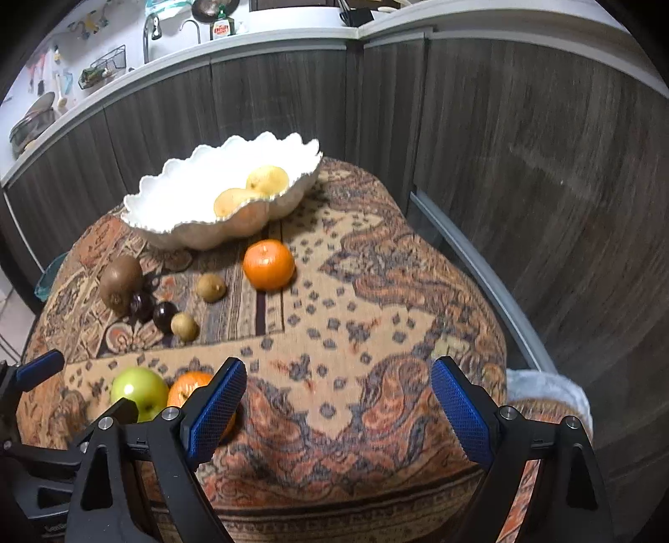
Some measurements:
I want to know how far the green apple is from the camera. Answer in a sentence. The green apple appears at a camera distance of 4.6 in.
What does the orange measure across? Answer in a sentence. The span of the orange from edge to edge is 1.8 in.
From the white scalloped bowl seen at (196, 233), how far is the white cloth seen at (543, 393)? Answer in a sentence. Measured in 3D, the distance from the white scalloped bowl to the white cloth is 13.4 in.
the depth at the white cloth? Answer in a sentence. The photo places the white cloth at a depth of 5.9 in.
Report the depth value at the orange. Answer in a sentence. The depth of the orange is 8.2 in.
